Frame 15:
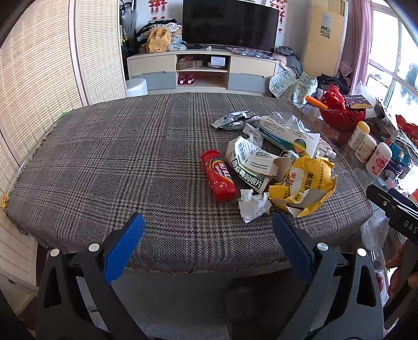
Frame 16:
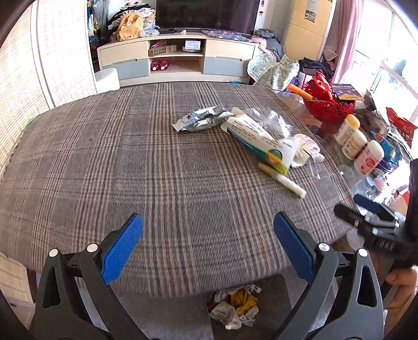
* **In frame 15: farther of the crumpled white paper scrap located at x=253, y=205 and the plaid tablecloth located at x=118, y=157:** the plaid tablecloth
